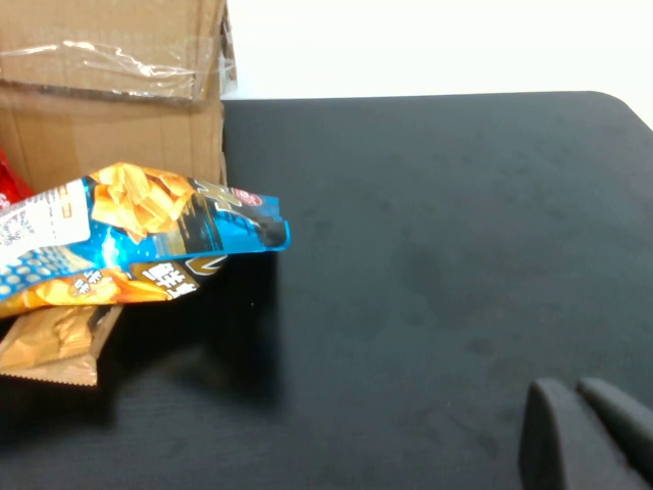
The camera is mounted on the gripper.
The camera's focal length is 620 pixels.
- more distant of the blue bag near [144, 235] / the point at [460, 33]: the point at [460, 33]
- which nearer the point at [44, 115] or the point at [455, 44]: the point at [44, 115]
- the point at [195, 372] distance to camera: 37 cm
- est. distance the blue bag near [144, 235] to the point at [122, 377]: 8 cm
- the point at [559, 356] z-depth: 40 cm
- distance camera to the point at [314, 146]: 56 cm
- camera depth of the point at [122, 377]: 37 cm
